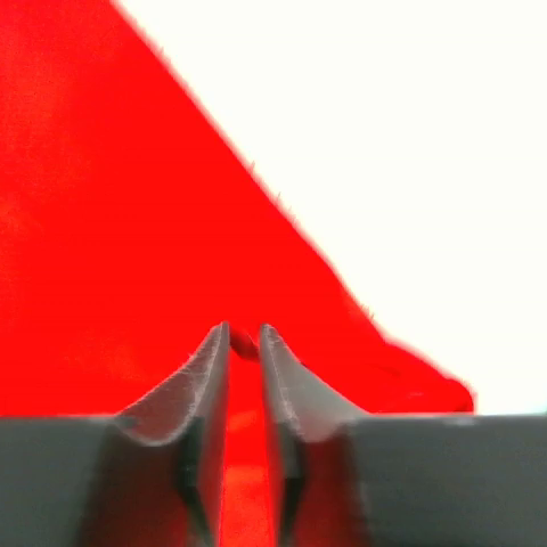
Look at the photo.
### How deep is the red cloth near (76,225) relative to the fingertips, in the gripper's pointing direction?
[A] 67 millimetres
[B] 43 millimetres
A

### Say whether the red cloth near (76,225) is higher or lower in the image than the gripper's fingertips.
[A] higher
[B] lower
A

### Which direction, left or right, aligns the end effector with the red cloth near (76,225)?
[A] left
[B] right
A

